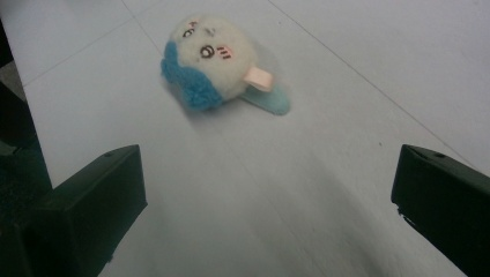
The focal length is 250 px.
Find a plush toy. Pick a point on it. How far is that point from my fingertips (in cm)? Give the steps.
Where the fingertips would meet: pixel (264, 152), depth ≈ 11.2 cm
Plush toy: pixel (209, 60), depth ≈ 13.8 cm
Forward = object depth − fingertip depth = 13.8 − 11.2 = 2.6 cm
Right of the fingertips ≈ -2.8 cm
Down from the fingertips ≈ -4.9 cm
Distance = √(forward² + right² + down²) = √(2.6² + (-2.8)² + (-4.9)²) = 6.2 cm
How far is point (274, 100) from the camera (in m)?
0.153
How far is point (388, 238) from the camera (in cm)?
11.8
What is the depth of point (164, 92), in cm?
17.5
